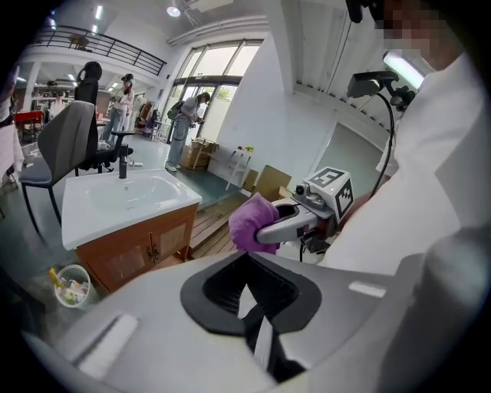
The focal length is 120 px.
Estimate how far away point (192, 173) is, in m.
2.277
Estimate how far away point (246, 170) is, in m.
2.659
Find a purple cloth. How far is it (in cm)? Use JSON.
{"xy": [256, 213], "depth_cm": 18.7}
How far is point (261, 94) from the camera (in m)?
2.231
